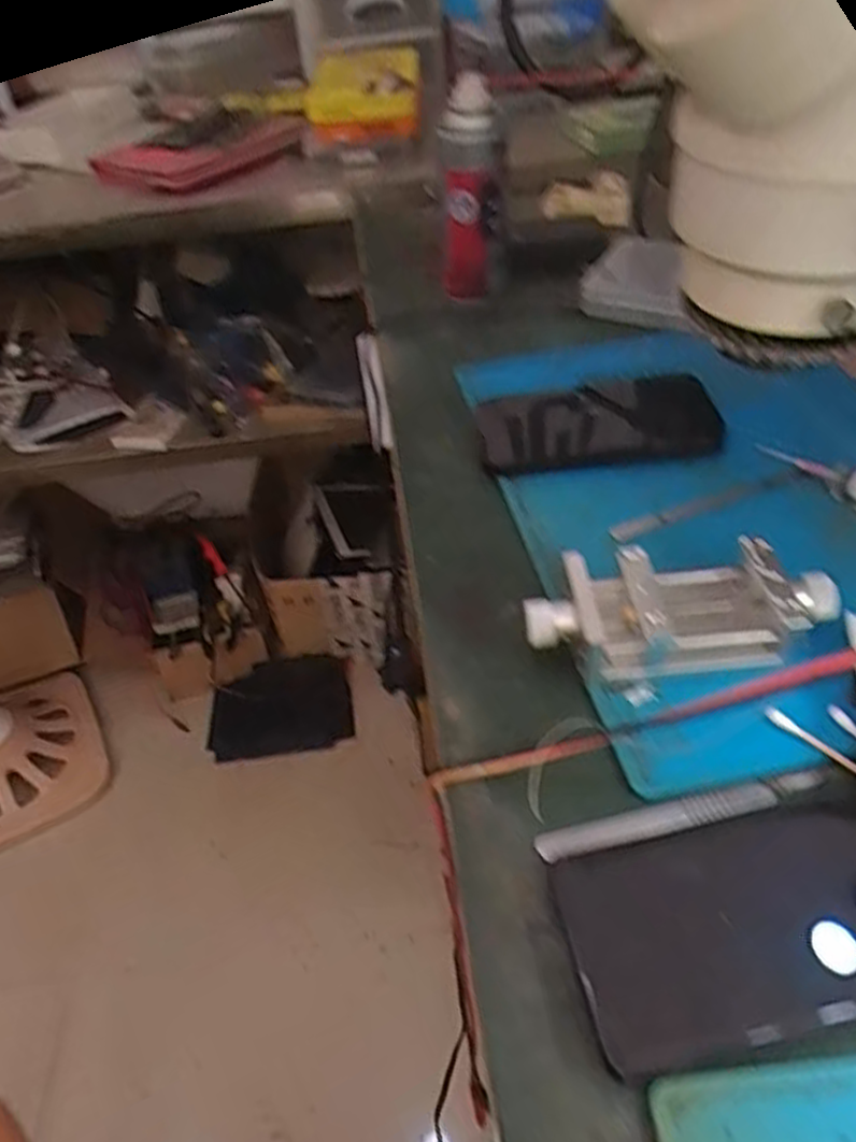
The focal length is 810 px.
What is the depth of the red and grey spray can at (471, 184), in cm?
60.6
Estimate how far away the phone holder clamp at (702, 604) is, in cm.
37.3
